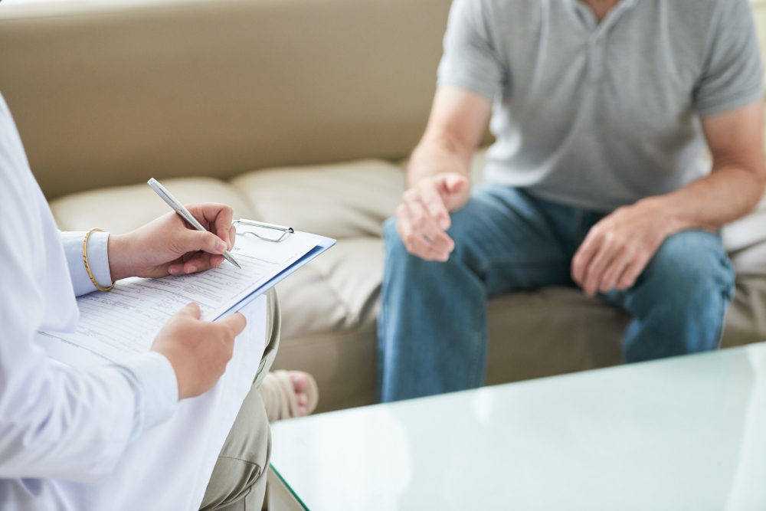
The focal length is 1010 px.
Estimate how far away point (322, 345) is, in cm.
148.7
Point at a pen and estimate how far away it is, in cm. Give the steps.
Pixel: (184, 213)
Edge pixels: (149, 179), (240, 267)
Size in the image = sqrt((240 - 149)**2 + (267 - 179)**2) = 127 px
True size ~ 12.5 cm
Distance = focal length * true size / size in the image = 1010 * 12.5 / 127 = 99.4 cm
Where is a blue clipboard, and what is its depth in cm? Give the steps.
Pixel: (286, 272)
Edge pixels: (214, 319), (332, 238)
Size in the image = sqrt((332 - 214)**2 + (319 - 238)**2) = 143 px
True size ~ 14.4 cm
Distance = focal length * true size / size in the image = 1010 * 14.4 / 143 = 101.7 cm
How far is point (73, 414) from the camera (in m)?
0.811
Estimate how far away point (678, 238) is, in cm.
148.2
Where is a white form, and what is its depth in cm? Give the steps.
Pixel: (164, 299)
Edge pixels: (47, 352), (313, 239)
Size in the image = sqrt((313 - 47)**2 + (352 - 239)**2) = 289 px
True size ~ 28.3 cm
Distance = focal length * true size / size in the image = 1010 * 28.3 / 289 = 98.9 cm
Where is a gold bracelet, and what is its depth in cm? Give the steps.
Pixel: (86, 262)
Edge pixels: (88, 230), (99, 290)
Size in the image = sqrt((99 - 88)**2 + (290 - 230)**2) = 61 px
True size ~ 6.2 cm
Distance = focal length * true size / size in the image = 1010 * 6.2 / 61 = 102.7 cm
